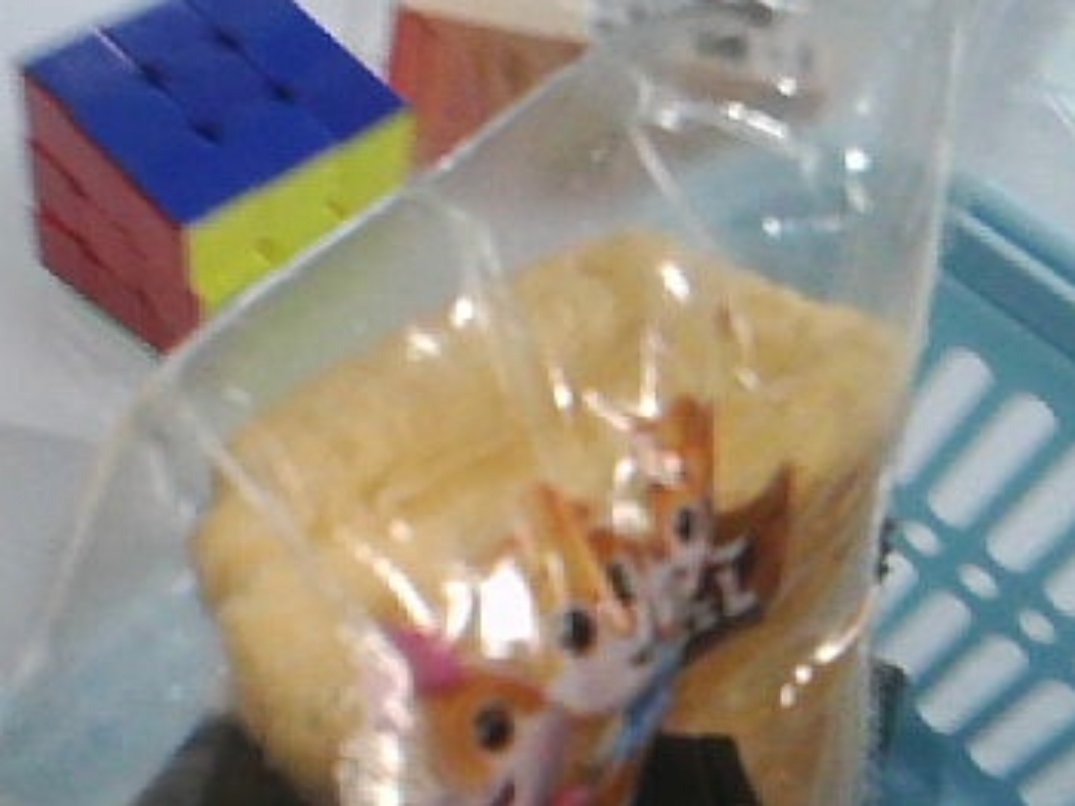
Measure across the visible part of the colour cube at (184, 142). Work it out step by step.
Real size ≈ 12.5 cm
Endpoints: (40, 246), (332, 37)
Size in the image = √((332 - 40)² + (246 - 37)²) = 359 px
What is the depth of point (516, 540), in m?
0.10
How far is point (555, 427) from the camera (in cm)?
10.9
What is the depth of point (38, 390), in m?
0.51
